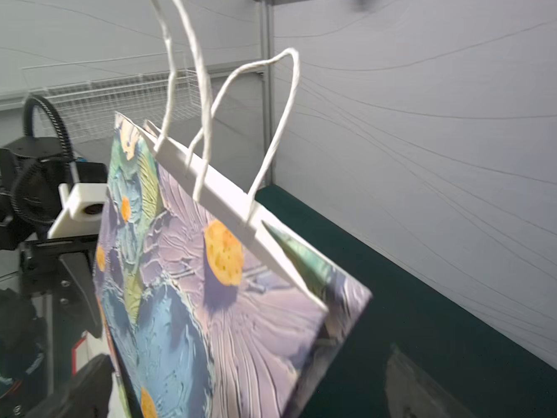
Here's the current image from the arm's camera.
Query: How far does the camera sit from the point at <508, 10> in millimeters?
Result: 467 mm
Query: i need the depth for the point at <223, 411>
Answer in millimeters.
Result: 101 mm
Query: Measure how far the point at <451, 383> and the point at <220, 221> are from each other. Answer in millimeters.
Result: 572 mm
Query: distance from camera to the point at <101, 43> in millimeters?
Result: 603 mm
